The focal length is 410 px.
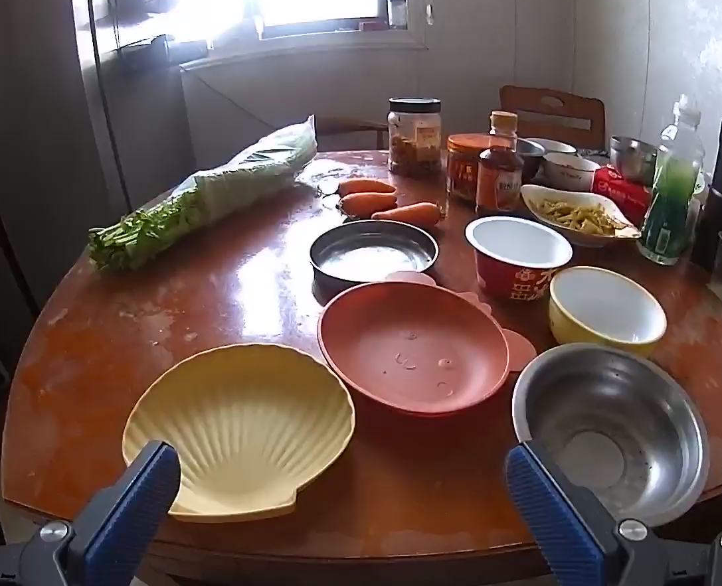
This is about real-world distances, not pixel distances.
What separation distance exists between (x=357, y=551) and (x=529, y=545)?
0.101 metres

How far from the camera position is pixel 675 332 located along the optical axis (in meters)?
0.339

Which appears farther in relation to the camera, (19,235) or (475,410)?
(19,235)

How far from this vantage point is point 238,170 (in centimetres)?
55.0

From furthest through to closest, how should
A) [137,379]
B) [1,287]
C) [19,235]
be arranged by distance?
[1,287]
[19,235]
[137,379]

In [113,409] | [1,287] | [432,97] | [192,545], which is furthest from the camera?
[432,97]

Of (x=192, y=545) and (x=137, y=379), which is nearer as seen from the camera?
(x=192, y=545)

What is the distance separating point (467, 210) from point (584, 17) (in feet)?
4.336

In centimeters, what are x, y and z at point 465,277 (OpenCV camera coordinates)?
(11.3, -1.8, 42.8)

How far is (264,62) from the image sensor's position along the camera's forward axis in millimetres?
1314

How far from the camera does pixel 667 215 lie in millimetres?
422

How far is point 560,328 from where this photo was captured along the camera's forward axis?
1.003 feet

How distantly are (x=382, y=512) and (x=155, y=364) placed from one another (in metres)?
0.234

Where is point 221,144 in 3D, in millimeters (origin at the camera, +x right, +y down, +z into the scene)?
(-535, -590, 1455)

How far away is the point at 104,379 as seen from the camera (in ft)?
1.004

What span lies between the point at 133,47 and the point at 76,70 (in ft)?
0.732

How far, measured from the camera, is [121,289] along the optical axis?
434 mm

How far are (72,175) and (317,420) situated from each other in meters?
1.008

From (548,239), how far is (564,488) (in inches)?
14.61

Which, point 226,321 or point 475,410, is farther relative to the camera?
point 226,321

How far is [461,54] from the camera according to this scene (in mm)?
1333

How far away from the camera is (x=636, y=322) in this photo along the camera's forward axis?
0.317 m

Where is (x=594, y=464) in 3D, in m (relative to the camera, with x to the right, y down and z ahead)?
(0.162, 0.113, 0.228)
